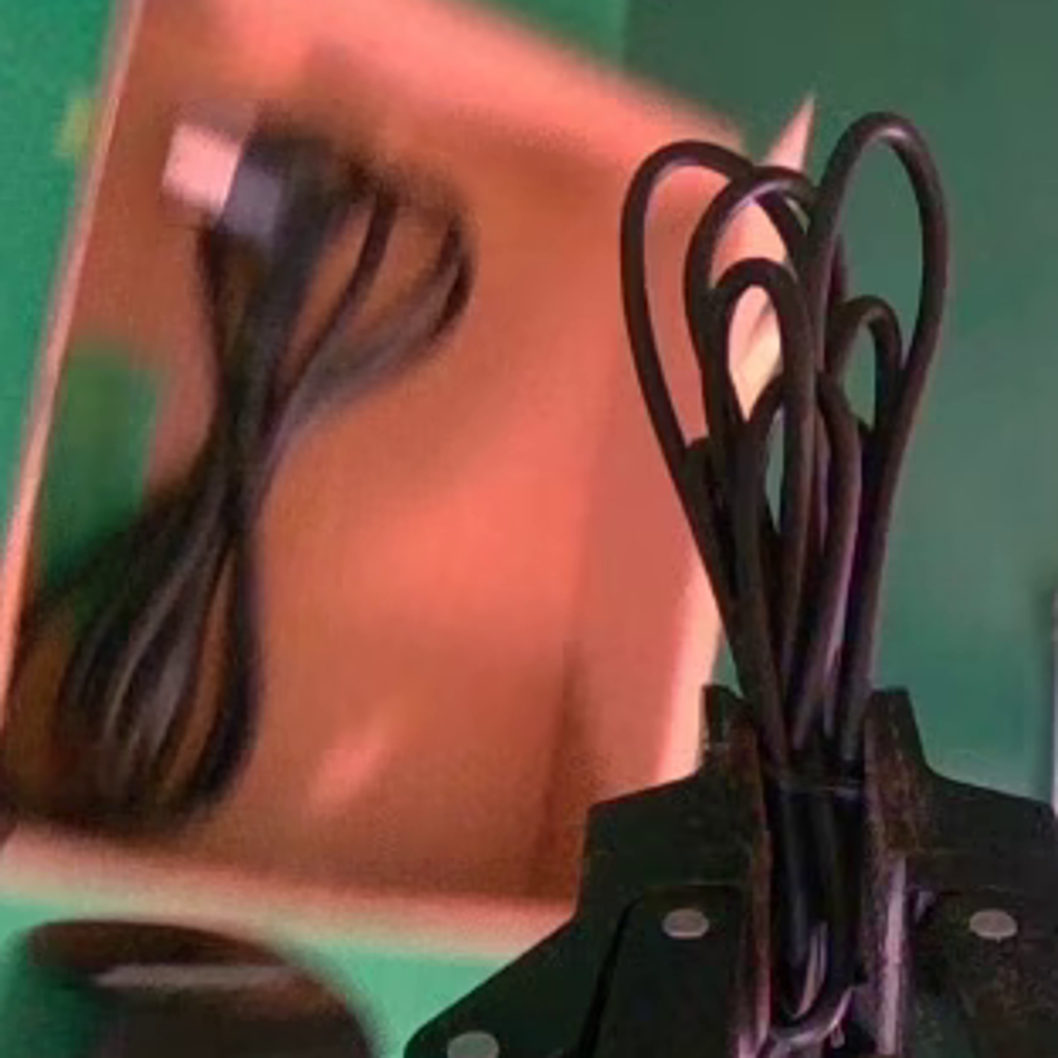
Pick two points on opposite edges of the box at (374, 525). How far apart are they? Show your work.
True size ≈ 25.6 cm
Edge pixels: (288, 924), (485, 13)
Size in pixels = sqrt((485 - 288)^2 + (924 - 13)^2) = 932 px
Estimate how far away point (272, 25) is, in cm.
40.8
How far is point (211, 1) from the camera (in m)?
0.395
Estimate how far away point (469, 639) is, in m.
0.455
